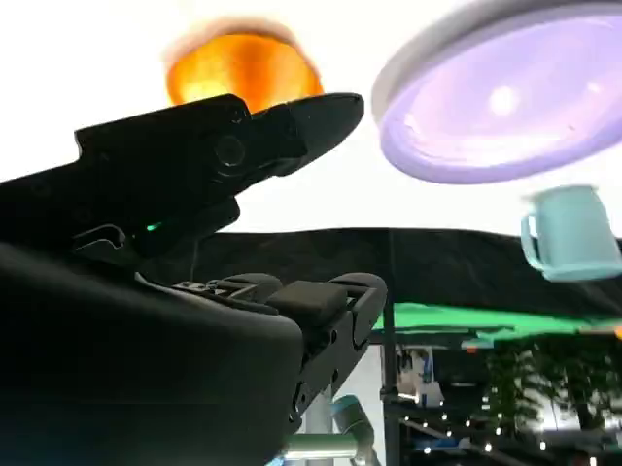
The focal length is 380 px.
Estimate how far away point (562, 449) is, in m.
3.848
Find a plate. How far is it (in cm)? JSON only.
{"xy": [505, 102], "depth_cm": 28.8}
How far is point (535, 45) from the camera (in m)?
0.236
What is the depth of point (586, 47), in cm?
23.9
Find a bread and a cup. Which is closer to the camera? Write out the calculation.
Bread: at (244, 68), depth ≈ 23.2 cm
Cup: at (573, 234), depth ≈ 42.1 cm
Compare the depths: 23.2 < 42.1
Closer: bread
